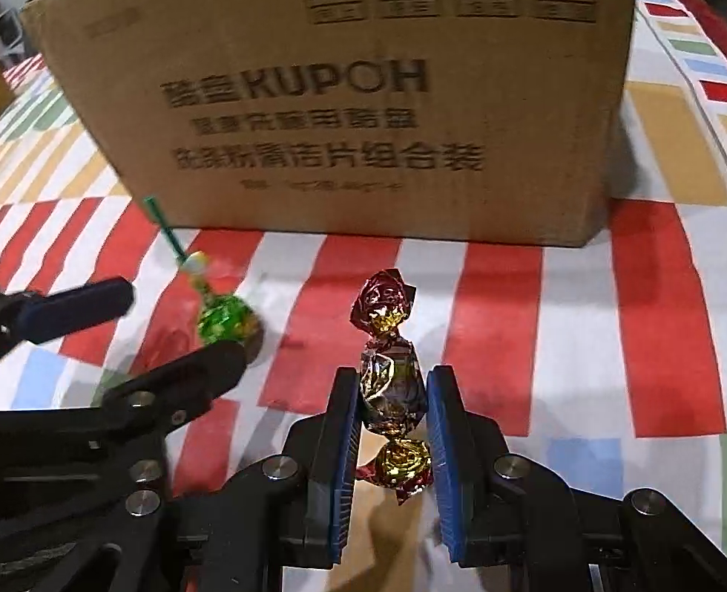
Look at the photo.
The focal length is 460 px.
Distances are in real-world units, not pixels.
point x=173, y=321 ↔ point x=136, y=278 distance - 2 in.
spatial distance point x=198, y=411 to point x=176, y=118 - 4 in.
point x=176, y=118 camera depth - 6 in.
distance between point x=691, y=172 and point x=314, y=226 - 8 in.
farther item, point x=198, y=411 vs point x=105, y=478 - Point x=198, y=411.
